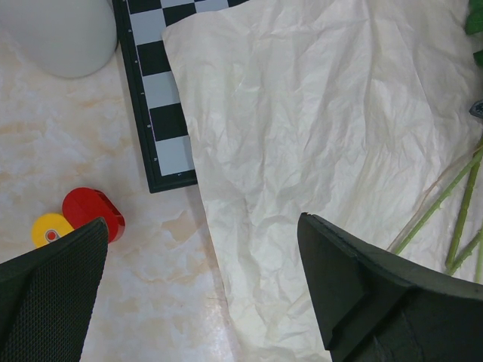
If this image were displayed normally, would the white vase show up on the right or left half?
a: right
b: left

b

Which half of the photo could you skip when looking for the part of the paper at (331, 86), right or left?
a: right
b: left

b

